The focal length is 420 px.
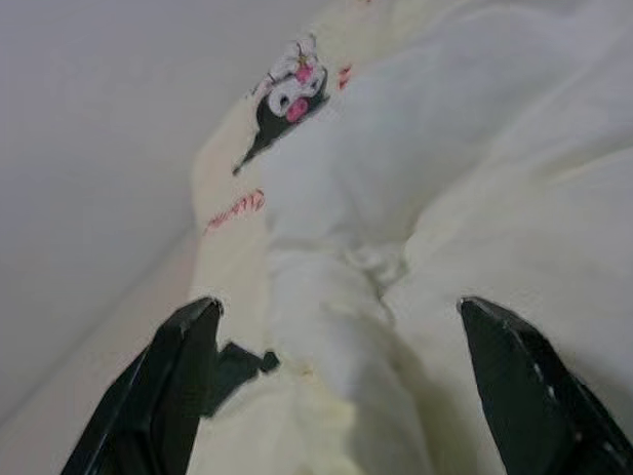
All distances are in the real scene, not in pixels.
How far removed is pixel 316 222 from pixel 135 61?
0.652m

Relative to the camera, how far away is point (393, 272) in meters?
0.289

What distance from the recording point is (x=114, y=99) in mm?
789

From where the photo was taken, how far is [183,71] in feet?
2.556

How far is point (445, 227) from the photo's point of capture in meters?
0.273

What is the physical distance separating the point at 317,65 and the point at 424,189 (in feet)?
1.304

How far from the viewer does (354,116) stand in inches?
12.47

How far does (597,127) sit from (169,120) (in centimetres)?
75.6

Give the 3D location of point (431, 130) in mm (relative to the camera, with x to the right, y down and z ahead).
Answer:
(82, -76, 296)

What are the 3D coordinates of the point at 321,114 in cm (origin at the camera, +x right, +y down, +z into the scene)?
(0.4, -9.9, 33.4)

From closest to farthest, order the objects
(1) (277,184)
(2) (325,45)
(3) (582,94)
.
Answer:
1. (3) (582,94)
2. (1) (277,184)
3. (2) (325,45)

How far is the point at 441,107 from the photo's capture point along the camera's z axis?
298 mm

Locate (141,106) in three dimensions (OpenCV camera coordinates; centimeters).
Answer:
(-33.9, -25.3, 79.7)

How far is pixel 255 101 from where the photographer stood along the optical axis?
68.1 centimetres

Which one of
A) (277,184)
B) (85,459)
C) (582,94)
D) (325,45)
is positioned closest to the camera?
(85,459)

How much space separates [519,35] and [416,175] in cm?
12.2

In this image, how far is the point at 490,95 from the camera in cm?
28.9

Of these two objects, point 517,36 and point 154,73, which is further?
point 154,73

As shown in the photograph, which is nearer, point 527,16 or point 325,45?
point 527,16

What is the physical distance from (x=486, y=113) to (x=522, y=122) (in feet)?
0.081

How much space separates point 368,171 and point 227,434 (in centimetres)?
23.5

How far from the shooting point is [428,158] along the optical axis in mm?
295
